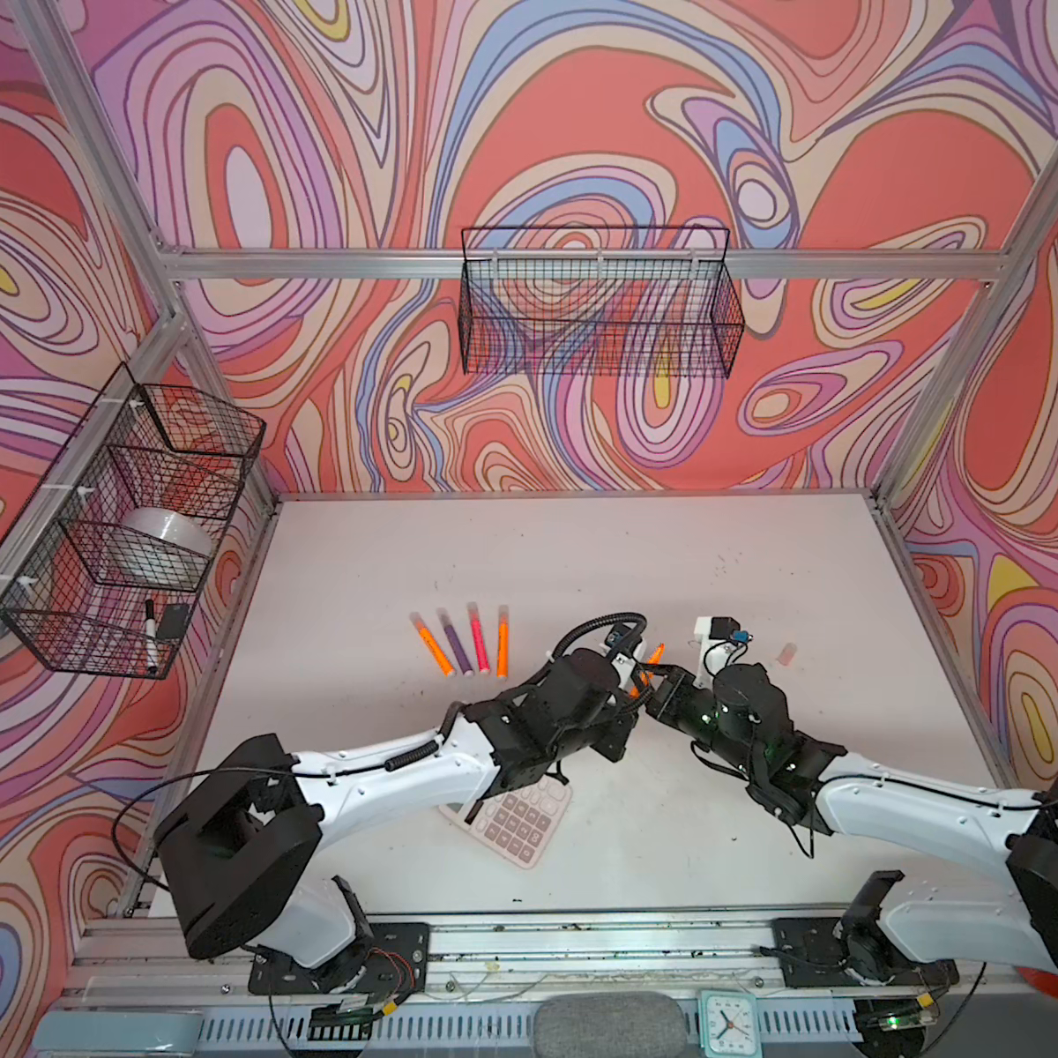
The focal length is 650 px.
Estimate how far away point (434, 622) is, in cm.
104.8
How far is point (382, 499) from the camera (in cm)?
128.1
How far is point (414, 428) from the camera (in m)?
1.169
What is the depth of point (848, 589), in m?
1.106
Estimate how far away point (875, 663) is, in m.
1.014
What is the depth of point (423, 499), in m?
1.264
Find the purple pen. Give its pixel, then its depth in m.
(443, 616), 1.055 m
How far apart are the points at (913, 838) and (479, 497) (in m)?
0.931
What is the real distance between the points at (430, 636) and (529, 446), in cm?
40.6
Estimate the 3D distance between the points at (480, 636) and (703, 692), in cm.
39.9
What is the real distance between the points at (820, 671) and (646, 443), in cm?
50.0
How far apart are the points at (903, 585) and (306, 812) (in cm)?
103.3
